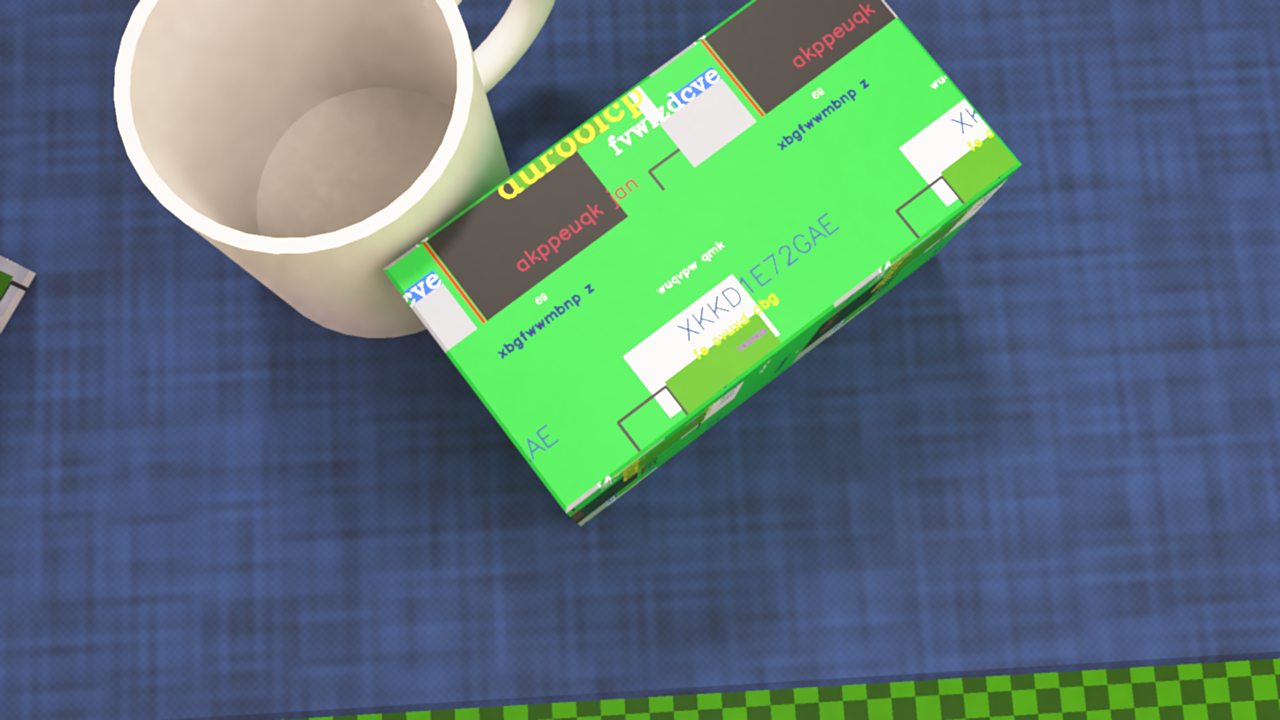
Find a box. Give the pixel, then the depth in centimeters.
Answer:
(701, 237), 27.4 centimeters

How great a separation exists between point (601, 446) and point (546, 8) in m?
0.124

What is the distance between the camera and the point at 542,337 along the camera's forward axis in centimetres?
27.0

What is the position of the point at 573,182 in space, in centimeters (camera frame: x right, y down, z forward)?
(-1.4, -3.7, 27.5)

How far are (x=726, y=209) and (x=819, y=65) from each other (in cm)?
3.7

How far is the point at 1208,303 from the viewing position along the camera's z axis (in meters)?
0.354

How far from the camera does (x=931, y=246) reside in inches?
12.31

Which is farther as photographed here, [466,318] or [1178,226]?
[1178,226]

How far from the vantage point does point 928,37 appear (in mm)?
366

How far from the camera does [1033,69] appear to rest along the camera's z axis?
365 millimetres

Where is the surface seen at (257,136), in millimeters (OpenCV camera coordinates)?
(-99, -58, 342)

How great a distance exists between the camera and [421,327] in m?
0.348

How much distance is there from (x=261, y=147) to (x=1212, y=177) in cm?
25.6

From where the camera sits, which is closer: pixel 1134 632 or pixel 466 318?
pixel 466 318

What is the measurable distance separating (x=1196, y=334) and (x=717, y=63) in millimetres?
161

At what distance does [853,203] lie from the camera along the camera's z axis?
27.5 cm

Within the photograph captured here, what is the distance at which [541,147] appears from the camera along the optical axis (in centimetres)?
36.0
